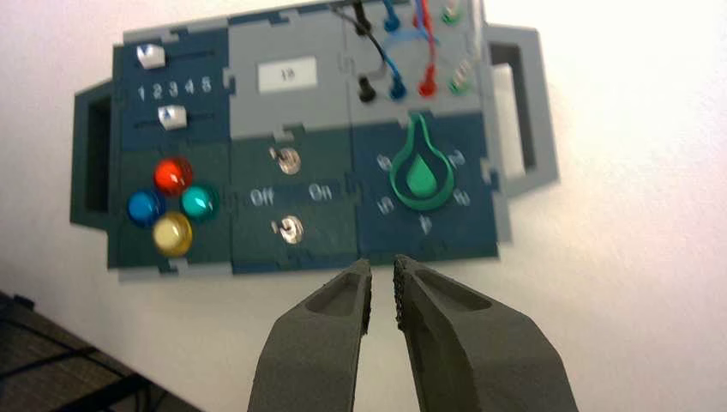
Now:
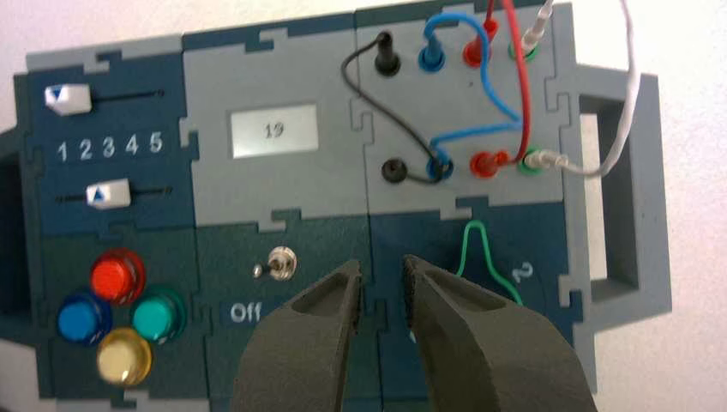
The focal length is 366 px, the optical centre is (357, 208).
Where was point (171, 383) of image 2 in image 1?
[205, 251]
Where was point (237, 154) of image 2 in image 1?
[261, 90]
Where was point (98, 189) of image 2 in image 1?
[166, 111]
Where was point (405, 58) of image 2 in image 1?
[375, 24]
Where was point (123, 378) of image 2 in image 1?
[171, 247]
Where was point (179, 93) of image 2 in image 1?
[224, 52]
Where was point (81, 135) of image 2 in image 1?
[155, 81]
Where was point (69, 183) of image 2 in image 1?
[143, 113]
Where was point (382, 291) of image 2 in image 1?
[359, 176]
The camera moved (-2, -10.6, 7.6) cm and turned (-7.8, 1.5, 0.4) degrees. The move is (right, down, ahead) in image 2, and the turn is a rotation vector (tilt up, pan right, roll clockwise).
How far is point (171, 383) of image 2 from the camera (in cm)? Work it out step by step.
Same point in image 1: (205, 251)
Lens distortion: small
Corrected for the turn = (205, 251) rotated by (7.8, -1.5, -0.4) degrees = (195, 202)
Parallax in y = 202 - 383 = -181 px
Pixels from centre = 202 - 208 = -6 px
Depth = (focal length * move down - pixels from centre * move ahead) / parallax = (366 * (-10.6) - (-6) * 7.6) / (-181) = (-3879.6 - (-45.6)) / (-181) = -3834 / (-181) = 21.2 cm
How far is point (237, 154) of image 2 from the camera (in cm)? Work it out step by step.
Same point in image 1: (261, 90)
Lens distortion: small
Corrected for the turn = (261, 90) rotated by (7.8, -1.5, -0.4) degrees = (244, 32)
Parallax in y = 32 - 154 = -122 px
Pixels from centre = 32 - 208 = -176 px
Depth = (focal length * move down - pixels from centre * move ahead) / parallax = (366 * (-10.6) - (-176) * 7.6) / (-122) = (-3879.6 - (-1337.6)) / (-122) = -2542 / (-122) = 20.8 cm
